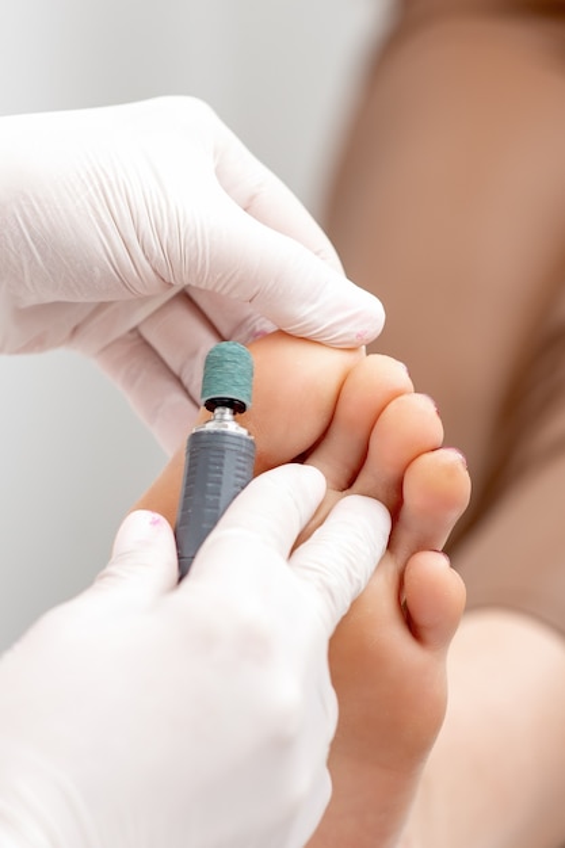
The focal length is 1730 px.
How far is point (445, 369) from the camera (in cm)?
74.0
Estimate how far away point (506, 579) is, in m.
0.66
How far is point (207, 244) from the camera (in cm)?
57.2
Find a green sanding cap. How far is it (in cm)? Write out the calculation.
Location: (228, 377)
Opposite edges: (225, 404), (231, 342)
Size in pixels = √((231 - 225)² + (404 - 342)²) = 62 px
Physical size ≈ 1.9 cm
Distance from the camera = focal length · physical size / size in pixels = 1730 · 1.9 / 62 = 53.0 cm
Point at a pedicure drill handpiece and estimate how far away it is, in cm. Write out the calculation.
Location: (216, 450)
Opposite edges: (183, 575), (237, 344)
Size in pixels = √((237 - 183)² + (575 - 344)²) = 237 px
Physical size ≈ 6.9 cm
Distance from the camera = focal length · physical size / size in pixels = 1730 · 6.9 / 237 = 50.4 cm
